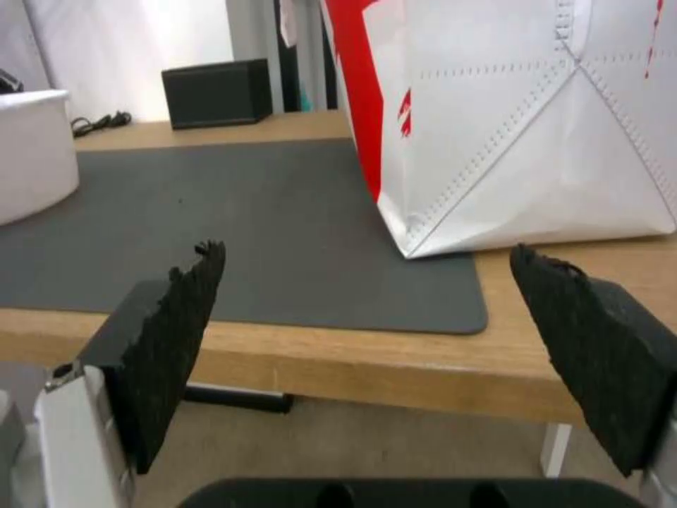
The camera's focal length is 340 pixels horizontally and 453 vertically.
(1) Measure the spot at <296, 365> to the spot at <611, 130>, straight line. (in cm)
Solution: About 22.7 centimeters apart.
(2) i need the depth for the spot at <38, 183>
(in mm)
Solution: 400 millimeters or so.
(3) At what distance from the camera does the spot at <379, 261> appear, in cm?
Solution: About 25.2 centimeters from the camera.
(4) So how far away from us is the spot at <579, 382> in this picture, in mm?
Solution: Maybe 92 millimeters.
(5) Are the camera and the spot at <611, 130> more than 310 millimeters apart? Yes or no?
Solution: No
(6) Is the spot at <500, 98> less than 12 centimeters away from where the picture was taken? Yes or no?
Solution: No
